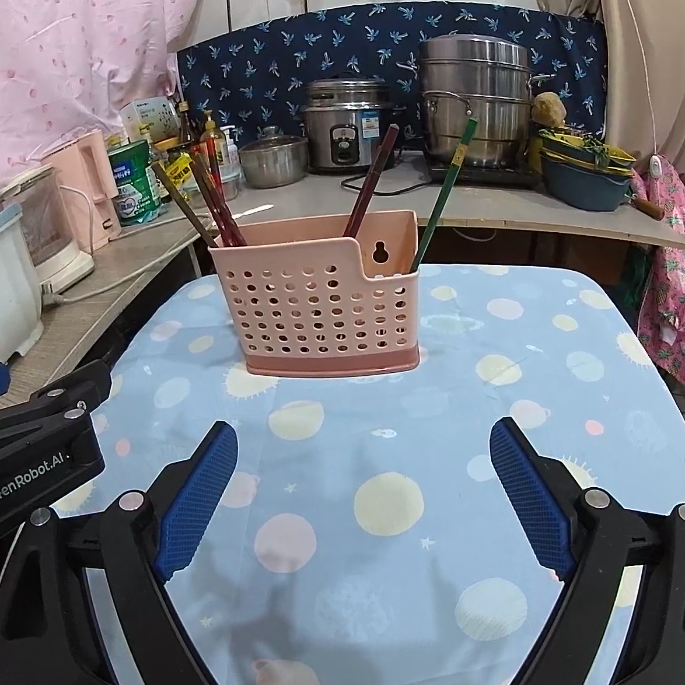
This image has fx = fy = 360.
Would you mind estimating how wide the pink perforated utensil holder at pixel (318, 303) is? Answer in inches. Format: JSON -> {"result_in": 7.0}
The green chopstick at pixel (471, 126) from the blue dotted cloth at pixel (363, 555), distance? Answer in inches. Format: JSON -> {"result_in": 12.4}
